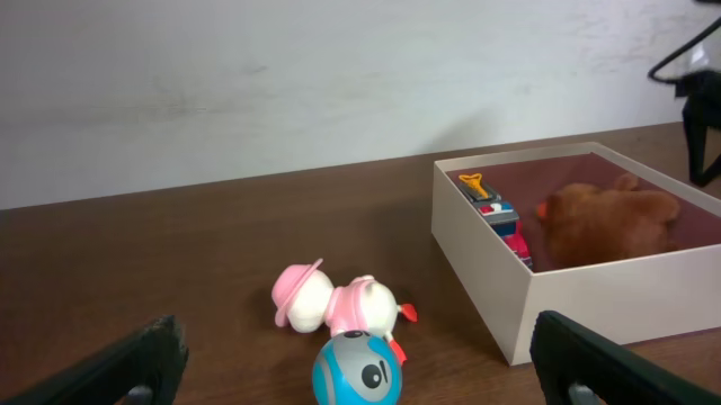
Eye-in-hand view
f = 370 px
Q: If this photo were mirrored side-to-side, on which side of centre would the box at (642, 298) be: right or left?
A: left
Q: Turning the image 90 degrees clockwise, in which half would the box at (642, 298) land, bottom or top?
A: bottom
